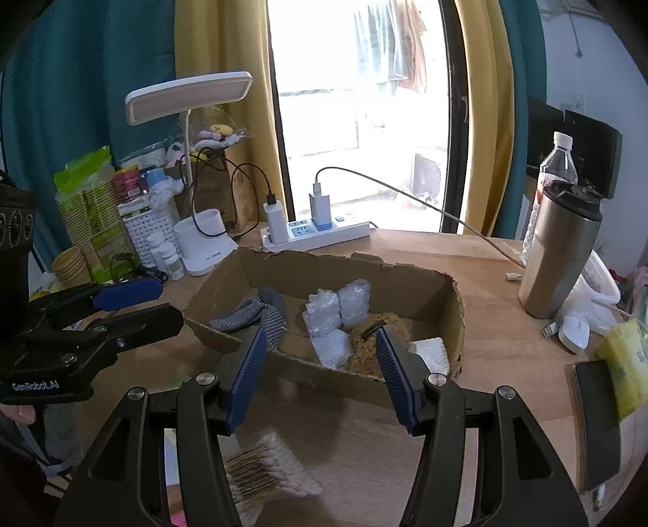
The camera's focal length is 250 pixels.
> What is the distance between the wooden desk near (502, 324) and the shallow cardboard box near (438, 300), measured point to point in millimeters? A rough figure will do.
Close to 103 mm.
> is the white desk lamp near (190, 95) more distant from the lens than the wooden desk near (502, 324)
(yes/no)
No
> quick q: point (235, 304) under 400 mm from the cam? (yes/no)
Yes
